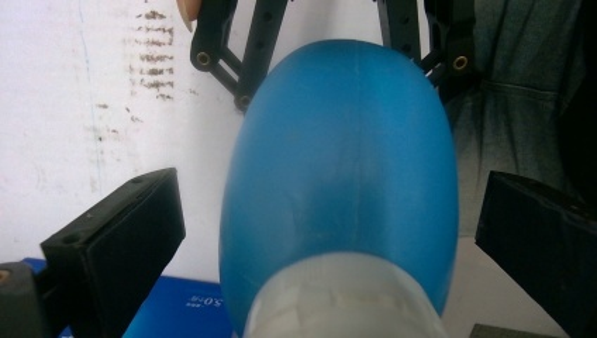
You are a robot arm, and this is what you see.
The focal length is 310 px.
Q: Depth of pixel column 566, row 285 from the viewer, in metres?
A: 0.066
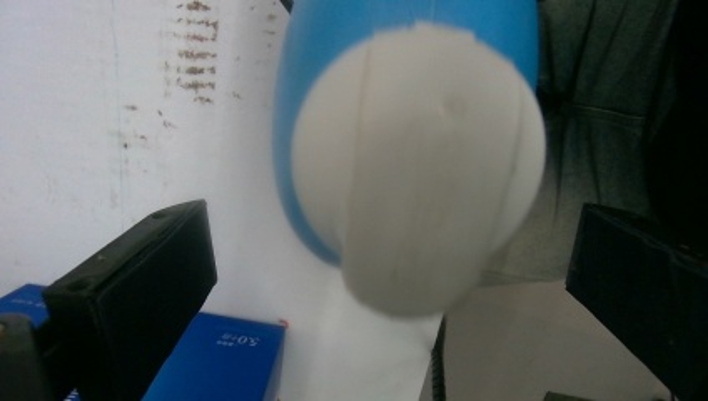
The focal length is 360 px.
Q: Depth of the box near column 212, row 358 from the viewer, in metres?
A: 0.292
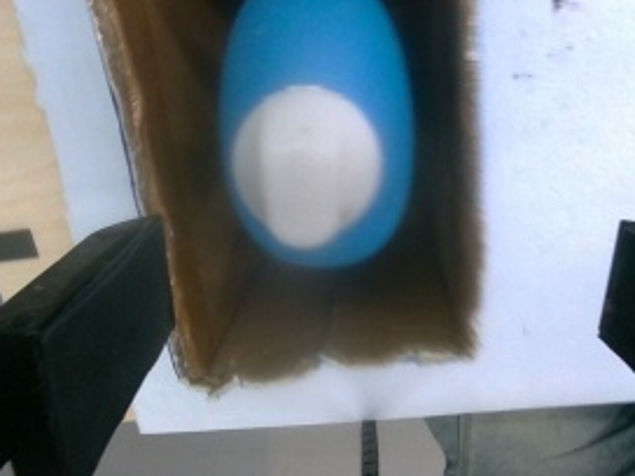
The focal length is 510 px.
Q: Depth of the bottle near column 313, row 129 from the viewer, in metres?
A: 0.118
